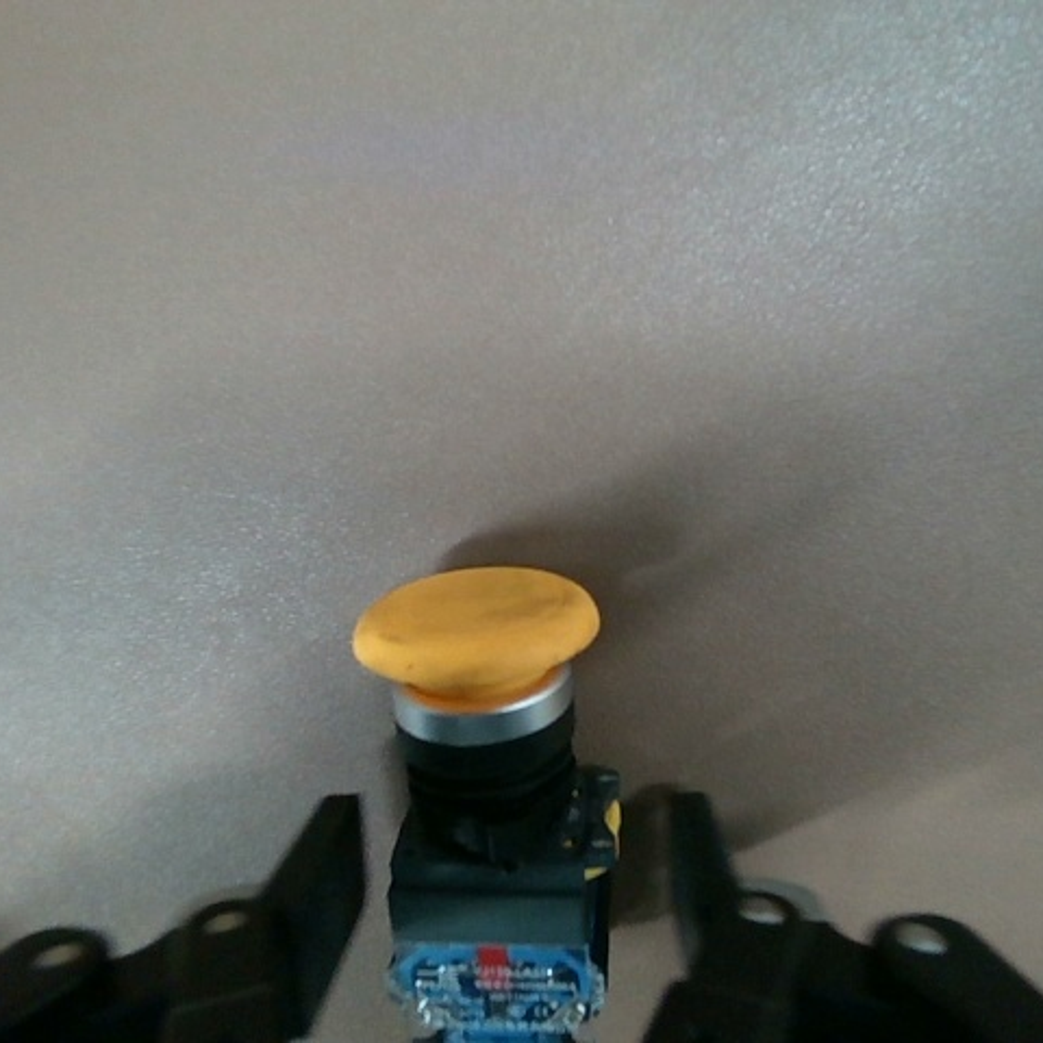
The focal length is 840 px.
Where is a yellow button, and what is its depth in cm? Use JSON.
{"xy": [470, 639], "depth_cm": 12.9}
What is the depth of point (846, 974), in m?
0.11
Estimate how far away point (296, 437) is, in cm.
15.2
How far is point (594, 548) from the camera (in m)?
0.15
